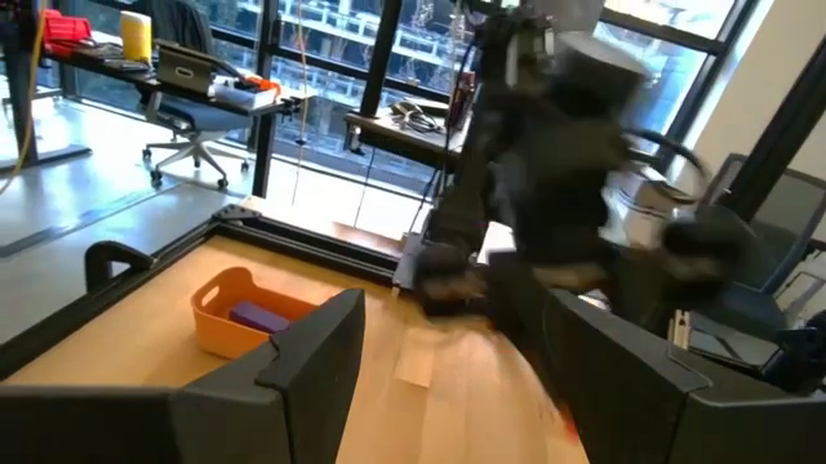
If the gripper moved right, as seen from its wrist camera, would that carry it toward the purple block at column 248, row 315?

no

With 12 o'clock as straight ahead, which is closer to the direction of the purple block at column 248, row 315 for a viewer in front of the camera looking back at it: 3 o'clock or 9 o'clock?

3 o'clock

